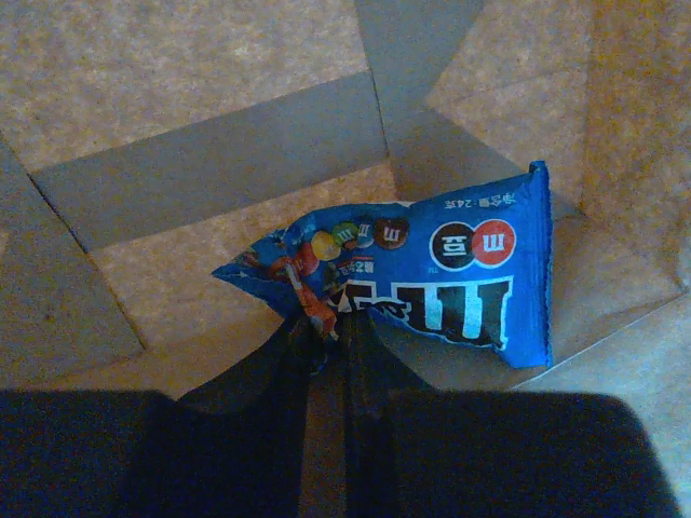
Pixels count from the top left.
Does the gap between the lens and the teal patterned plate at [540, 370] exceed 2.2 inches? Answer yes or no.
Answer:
I can't find the teal patterned plate in this picture.
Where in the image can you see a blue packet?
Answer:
[443, 275]
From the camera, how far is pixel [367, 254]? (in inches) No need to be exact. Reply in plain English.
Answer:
The camera is 5 inches from pixel [367, 254].
